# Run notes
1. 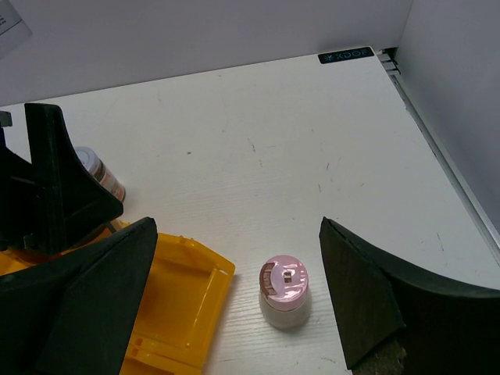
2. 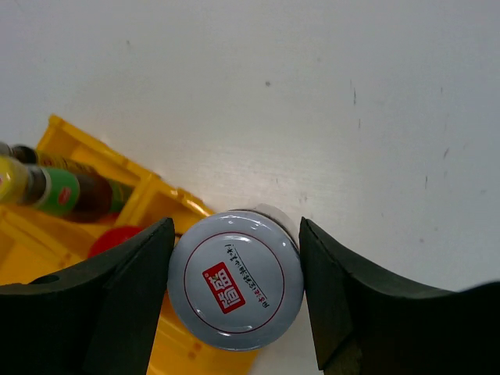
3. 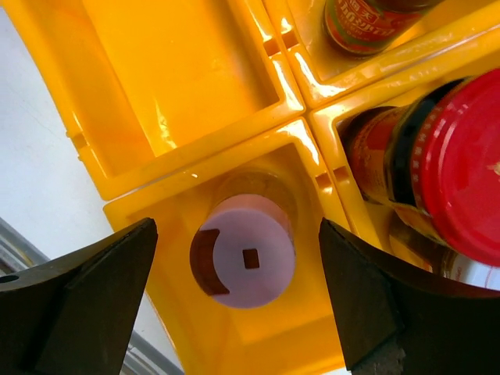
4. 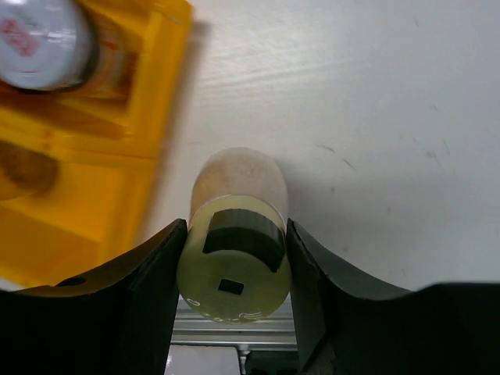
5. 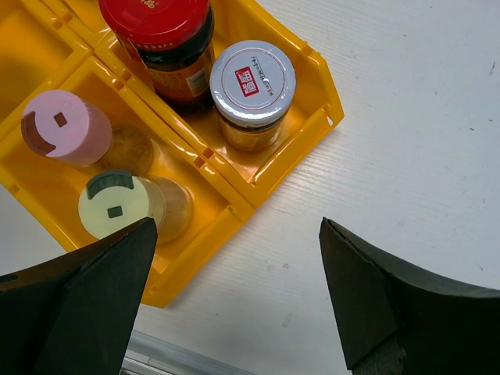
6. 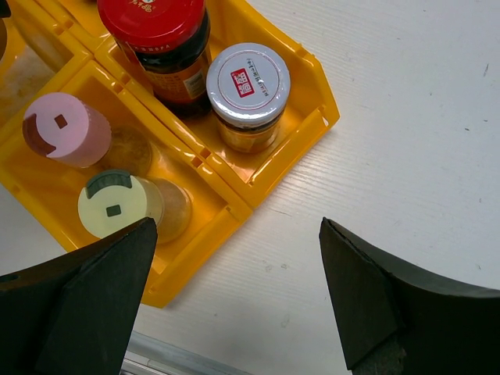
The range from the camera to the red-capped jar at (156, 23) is 7 inches.
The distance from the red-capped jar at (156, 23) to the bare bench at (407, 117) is 10 inches.
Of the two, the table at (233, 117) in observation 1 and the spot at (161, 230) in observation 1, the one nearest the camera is the spot at (161, 230) in observation 1.
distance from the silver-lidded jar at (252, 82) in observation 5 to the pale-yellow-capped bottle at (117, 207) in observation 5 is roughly 5 inches
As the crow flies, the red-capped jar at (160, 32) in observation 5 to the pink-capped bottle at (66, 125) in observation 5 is 3 inches.
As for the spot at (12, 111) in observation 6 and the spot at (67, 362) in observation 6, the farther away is the spot at (12, 111) in observation 6.
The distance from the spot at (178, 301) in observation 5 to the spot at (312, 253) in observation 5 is 5 inches.
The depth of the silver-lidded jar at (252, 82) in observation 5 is 8 inches.
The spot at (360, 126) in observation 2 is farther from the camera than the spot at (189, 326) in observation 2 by 10 inches.
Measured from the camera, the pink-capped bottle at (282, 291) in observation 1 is 11 inches away.
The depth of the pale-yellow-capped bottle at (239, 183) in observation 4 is 6 inches.
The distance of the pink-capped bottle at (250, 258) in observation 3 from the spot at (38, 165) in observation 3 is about 8 inches.
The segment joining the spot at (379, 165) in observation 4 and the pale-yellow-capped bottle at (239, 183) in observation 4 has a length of 6 inches.
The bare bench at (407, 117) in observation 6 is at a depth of 12 inches.
